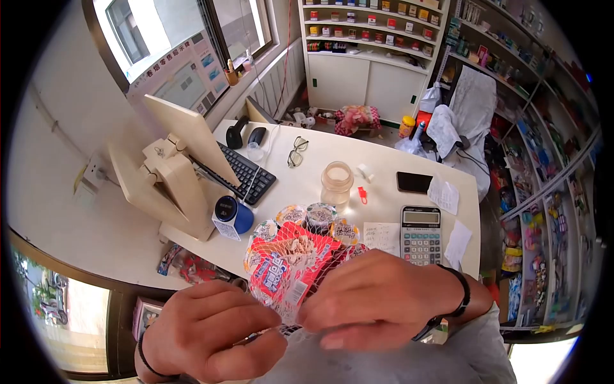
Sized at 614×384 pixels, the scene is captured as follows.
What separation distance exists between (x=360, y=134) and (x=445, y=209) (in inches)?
63.59

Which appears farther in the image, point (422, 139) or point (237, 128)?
point (422, 139)

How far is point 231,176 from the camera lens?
447 mm

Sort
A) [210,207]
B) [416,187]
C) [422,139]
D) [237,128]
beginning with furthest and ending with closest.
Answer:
1. [422,139]
2. [237,128]
3. [416,187]
4. [210,207]

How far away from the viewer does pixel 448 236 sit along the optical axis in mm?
538

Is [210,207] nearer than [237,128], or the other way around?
[210,207]

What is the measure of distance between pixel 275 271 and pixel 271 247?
3.4 cm

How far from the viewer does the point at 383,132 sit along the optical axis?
7.039 ft

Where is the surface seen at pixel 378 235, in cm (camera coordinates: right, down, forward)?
(20.6, 11.2, 55.3)

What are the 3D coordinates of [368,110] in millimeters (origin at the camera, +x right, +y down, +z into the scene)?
(608, -892, 1826)

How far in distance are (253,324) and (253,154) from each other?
0.670m

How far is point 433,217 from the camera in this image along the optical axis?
54.1cm

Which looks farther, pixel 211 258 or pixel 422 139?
pixel 422 139

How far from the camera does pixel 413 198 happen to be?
614 mm

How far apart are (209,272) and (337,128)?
1709 mm

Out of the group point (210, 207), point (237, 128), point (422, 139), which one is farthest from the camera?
point (422, 139)

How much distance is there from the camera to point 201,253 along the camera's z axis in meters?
0.577

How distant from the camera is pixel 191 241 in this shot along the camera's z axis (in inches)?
22.53

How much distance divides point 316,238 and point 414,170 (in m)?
0.560

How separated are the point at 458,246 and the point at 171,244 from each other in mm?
1201

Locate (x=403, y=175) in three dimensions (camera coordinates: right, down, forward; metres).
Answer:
(0.337, -0.077, 0.643)

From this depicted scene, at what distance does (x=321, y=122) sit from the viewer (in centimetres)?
209.0

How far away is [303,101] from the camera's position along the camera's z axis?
2.070 metres
